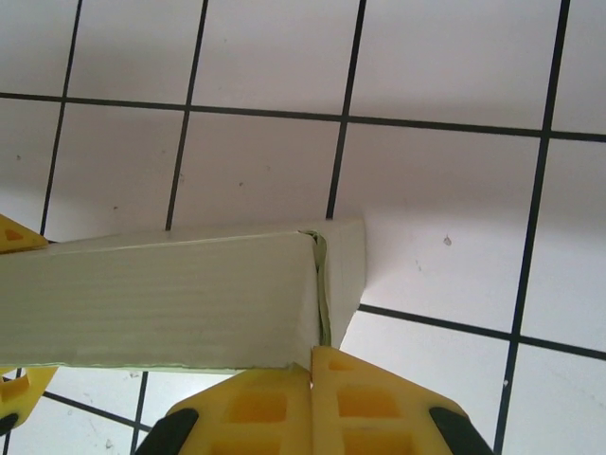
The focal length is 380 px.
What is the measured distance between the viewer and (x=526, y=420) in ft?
0.580

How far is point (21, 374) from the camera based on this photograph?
0.258 meters

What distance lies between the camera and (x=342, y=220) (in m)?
0.194

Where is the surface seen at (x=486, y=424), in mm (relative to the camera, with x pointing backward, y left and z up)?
(-181, -90, -94)

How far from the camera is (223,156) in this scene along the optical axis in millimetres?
225

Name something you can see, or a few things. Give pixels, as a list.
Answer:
- box [162,295]

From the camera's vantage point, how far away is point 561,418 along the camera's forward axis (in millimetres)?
173

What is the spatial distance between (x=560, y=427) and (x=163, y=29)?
0.314 m

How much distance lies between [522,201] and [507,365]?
0.080m

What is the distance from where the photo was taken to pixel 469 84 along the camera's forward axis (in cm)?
19.1

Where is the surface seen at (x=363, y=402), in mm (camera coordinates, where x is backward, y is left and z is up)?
(-71, -11, -32)

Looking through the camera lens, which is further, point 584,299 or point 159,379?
point 159,379

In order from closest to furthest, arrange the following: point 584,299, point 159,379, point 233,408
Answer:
point 233,408 → point 584,299 → point 159,379

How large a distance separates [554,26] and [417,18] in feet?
0.217

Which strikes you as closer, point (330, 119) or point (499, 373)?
point (499, 373)

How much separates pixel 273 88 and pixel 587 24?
0.160 meters

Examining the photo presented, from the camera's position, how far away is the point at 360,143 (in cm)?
20.4

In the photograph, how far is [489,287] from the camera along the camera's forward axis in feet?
0.604
